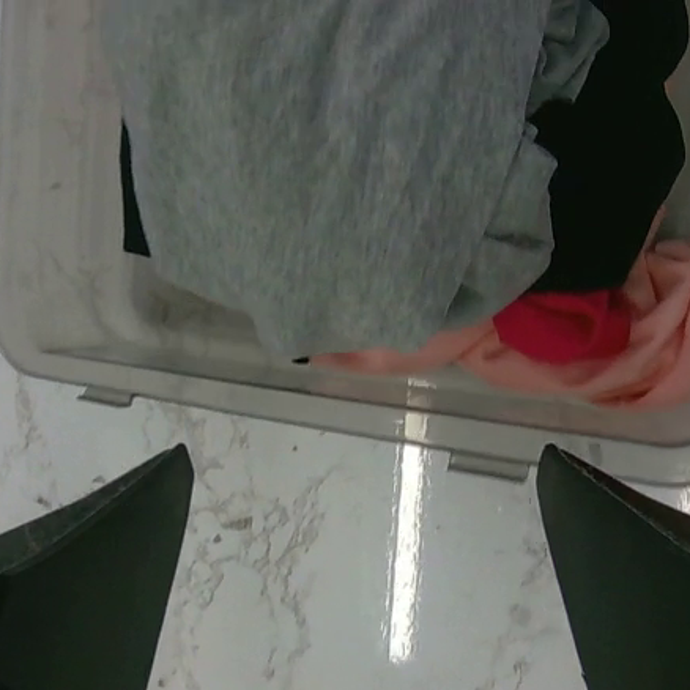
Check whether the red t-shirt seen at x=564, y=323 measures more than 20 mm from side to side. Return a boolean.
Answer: True
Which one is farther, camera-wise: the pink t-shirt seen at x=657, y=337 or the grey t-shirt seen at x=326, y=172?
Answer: The pink t-shirt
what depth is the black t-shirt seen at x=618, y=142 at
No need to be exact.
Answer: Around 255 mm
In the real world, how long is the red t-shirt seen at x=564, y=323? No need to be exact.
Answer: Around 59 mm
